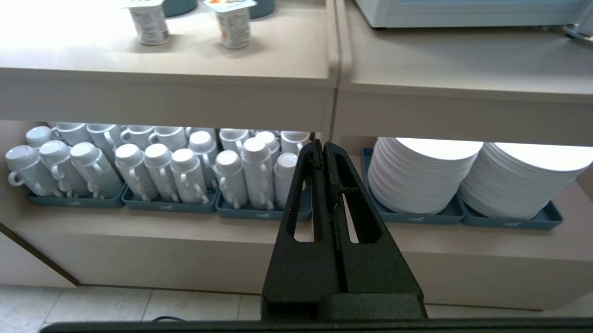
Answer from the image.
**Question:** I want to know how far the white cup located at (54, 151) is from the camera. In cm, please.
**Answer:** 78.7 cm.

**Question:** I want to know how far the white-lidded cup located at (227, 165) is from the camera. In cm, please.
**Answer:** 76.2 cm.

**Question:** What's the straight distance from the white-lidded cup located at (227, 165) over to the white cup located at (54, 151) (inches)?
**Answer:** 18.1 in.

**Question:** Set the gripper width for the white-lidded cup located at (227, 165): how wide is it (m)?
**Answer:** 0.068 m.

